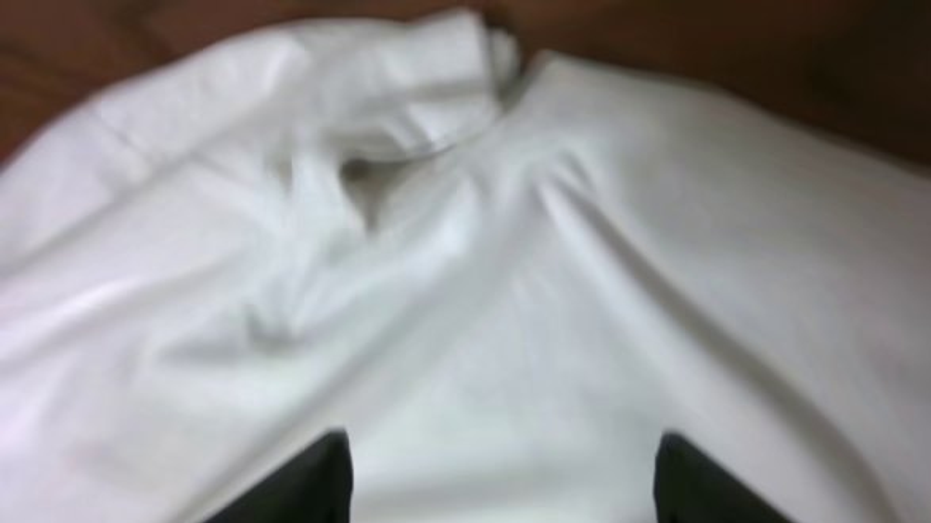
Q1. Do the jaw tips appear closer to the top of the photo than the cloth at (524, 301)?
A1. No.

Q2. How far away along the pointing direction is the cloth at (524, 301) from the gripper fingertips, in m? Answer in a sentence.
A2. Depth-wise, along the approach, the cloth at (524, 301) lies in front of the fingers by 0.129 m.

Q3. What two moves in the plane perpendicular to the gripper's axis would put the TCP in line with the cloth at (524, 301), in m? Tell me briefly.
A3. Shift 0.008 m to the right and 0.029 m down.

